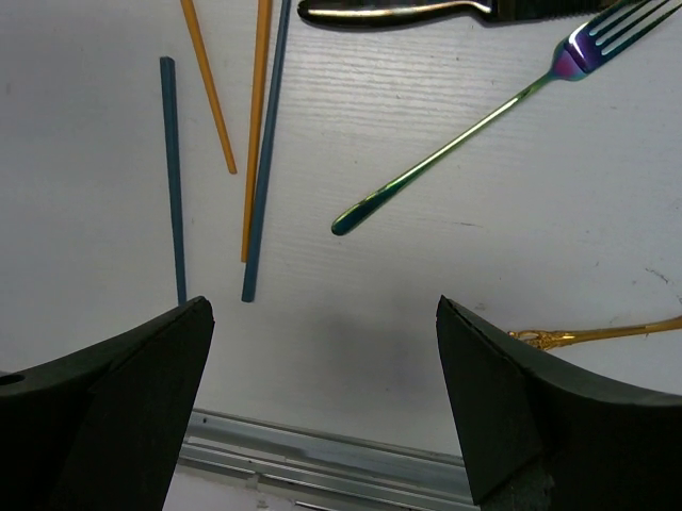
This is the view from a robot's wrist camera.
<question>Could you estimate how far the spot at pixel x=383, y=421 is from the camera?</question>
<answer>28.3 centimeters</answer>
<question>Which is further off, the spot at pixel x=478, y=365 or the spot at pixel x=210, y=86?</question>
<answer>the spot at pixel x=210, y=86</answer>
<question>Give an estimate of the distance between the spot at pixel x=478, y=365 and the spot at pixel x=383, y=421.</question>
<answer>19.7 centimeters</answer>
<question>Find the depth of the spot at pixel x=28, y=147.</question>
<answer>27.1 centimeters</answer>
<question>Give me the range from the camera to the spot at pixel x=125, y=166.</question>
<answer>26.6 centimeters</answer>
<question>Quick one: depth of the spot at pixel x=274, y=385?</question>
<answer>28.7 centimeters</answer>
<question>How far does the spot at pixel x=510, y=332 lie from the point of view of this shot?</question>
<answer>25.9 centimeters</answer>
